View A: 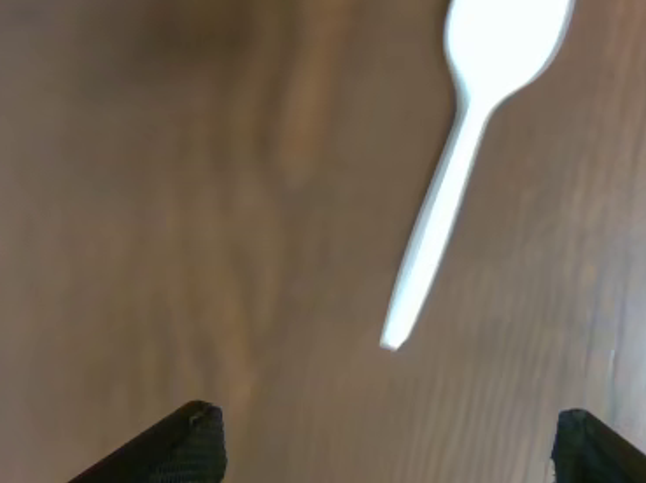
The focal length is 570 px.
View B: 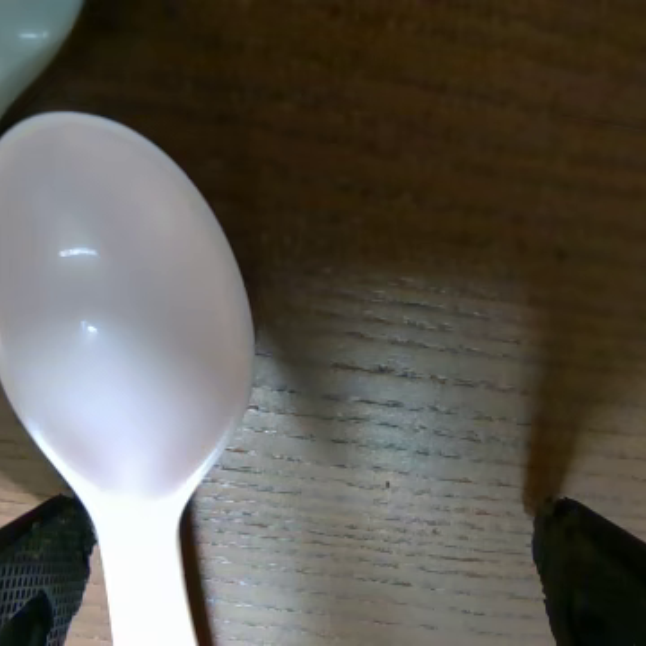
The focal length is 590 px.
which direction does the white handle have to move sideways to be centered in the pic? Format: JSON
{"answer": "right"}
